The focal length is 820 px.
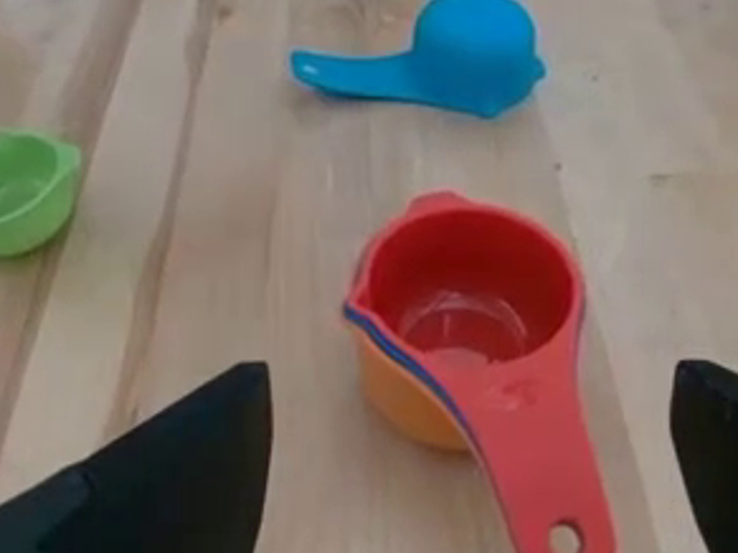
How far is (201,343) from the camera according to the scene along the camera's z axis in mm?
337

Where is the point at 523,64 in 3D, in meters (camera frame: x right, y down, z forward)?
(0.082, -0.113, 0.430)

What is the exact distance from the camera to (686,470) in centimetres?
10.2

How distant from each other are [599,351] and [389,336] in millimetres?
111

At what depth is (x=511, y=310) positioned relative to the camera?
1.051ft

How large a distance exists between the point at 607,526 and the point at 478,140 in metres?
0.235

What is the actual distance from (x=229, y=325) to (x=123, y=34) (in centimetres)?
23.6

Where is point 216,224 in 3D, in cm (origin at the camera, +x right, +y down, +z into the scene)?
(-7.0, -2.4, 38.2)

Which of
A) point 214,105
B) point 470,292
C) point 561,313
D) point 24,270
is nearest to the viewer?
point 561,313

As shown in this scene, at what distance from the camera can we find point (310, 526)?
28.7 centimetres

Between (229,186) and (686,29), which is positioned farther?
(686,29)

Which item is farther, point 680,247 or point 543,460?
point 680,247

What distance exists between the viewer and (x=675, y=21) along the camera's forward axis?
0.499 metres

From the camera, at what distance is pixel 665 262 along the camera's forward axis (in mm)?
367

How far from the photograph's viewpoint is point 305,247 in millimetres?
373

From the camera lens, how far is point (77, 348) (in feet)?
1.100

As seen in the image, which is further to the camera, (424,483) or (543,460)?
(424,483)

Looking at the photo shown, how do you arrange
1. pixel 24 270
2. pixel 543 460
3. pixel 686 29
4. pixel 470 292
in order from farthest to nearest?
1. pixel 686 29
2. pixel 24 270
3. pixel 470 292
4. pixel 543 460

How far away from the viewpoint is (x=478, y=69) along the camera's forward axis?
42.3cm

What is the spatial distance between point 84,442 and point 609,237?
9.52 inches

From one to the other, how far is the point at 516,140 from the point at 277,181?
0.125 meters

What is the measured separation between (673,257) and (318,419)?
17.9 cm

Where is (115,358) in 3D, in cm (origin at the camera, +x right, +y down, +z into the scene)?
(-10.2, 3.3, 33.2)
